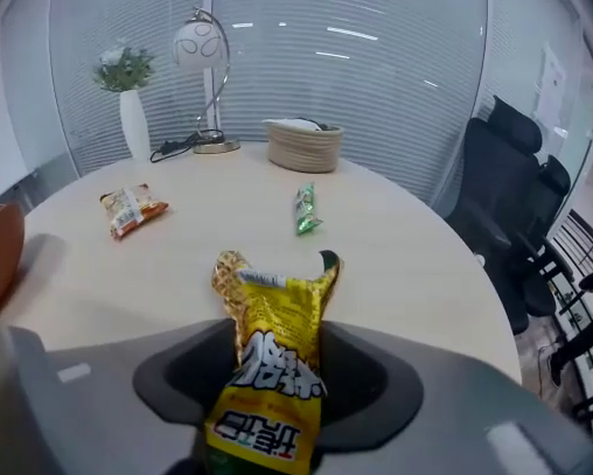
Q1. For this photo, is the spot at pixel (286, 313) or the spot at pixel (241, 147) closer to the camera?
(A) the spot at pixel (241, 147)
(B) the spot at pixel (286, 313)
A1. (B) the spot at pixel (286, 313)

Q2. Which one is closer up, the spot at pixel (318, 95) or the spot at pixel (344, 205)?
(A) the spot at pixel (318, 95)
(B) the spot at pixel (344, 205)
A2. (B) the spot at pixel (344, 205)

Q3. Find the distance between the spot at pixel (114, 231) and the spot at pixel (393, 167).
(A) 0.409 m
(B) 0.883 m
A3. (B) 0.883 m

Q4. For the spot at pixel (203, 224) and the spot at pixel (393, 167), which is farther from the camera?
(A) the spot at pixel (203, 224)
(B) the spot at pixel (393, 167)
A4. (B) the spot at pixel (393, 167)

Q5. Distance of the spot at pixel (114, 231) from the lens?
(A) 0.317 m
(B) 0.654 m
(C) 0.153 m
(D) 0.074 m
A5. (C) 0.153 m

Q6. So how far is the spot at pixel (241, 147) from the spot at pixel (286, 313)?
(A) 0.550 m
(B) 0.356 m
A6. (A) 0.550 m

